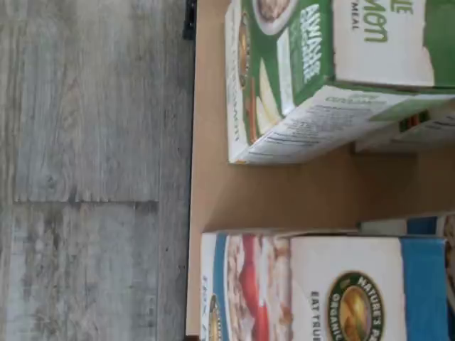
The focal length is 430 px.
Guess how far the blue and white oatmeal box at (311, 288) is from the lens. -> 14.8 centimeters
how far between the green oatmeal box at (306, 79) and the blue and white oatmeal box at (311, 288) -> 8.3 centimeters
